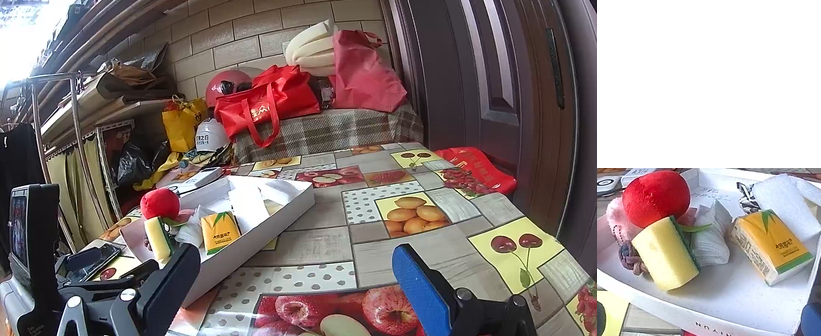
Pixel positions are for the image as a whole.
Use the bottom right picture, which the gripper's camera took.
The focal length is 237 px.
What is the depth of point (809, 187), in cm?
27.8
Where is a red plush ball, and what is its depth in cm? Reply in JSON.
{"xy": [655, 198], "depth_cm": 19.9}
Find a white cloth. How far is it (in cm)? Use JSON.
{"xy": [712, 236], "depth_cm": 24.0}
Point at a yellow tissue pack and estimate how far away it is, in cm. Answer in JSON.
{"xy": [770, 247], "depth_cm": 21.3}
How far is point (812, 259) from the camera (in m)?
0.213
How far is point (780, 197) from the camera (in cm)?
26.9
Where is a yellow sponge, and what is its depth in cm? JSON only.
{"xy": [666, 259], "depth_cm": 19.7}
